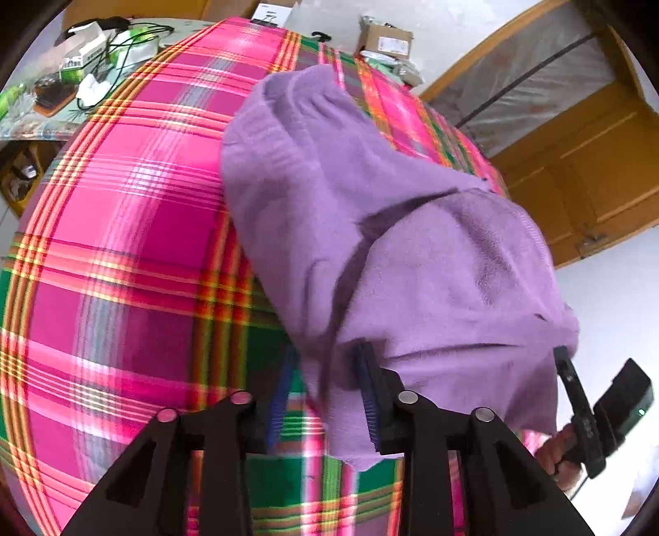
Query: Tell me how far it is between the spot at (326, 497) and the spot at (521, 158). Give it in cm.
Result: 198.3 cm
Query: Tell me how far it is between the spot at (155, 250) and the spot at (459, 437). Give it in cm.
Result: 16.6 cm
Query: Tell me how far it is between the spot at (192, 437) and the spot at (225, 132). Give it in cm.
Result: 17.9 cm
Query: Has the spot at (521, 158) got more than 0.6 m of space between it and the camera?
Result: yes
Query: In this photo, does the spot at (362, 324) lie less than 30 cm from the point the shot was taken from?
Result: yes
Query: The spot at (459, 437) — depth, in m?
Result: 0.062 m
